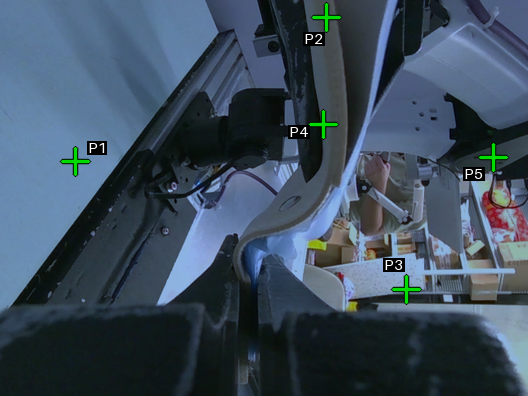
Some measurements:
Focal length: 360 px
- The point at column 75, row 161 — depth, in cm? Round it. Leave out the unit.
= 32
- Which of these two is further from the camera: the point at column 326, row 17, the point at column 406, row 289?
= point at column 406, row 289
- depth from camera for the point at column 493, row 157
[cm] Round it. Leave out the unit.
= 39
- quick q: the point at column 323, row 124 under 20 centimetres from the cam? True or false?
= True
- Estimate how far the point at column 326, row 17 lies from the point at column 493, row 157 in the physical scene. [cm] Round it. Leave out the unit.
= 39
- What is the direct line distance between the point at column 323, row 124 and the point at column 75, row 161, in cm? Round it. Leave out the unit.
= 30
